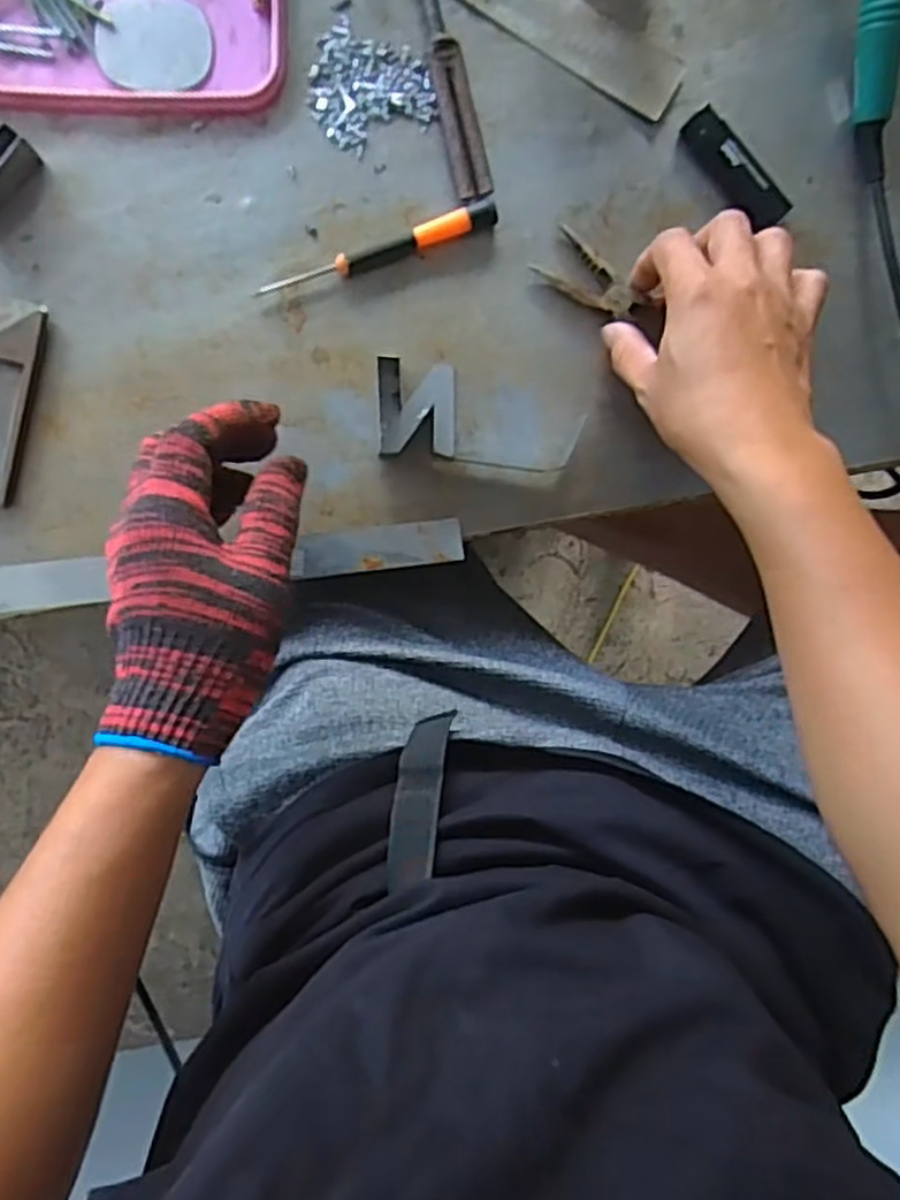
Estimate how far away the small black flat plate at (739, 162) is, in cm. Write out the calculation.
Opposite edges: (691, 117), (776, 225)
Actual size parallel to the image plane ≈ 8.1 cm
Size in pixels = √((776 − 691)² + (225 − 117)²) = 137 px
Focal length ≈ 820 px
Distance = focal length × actual size ÷ size in pixels = 820 × 8.1 ÷ 137 = 48.5 cm
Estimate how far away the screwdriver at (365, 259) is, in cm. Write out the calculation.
Opposite edges: (260, 296), (497, 208)
Actual size parallel to the image plane ≈ 14.4 cm
Size in pixels = √((497 − 260)² + (296 − 208)²) = 253 px
Distance = focal length × actual size ÷ size in pixels = 820 × 14.4 ÷ 253 = 46.7 cm
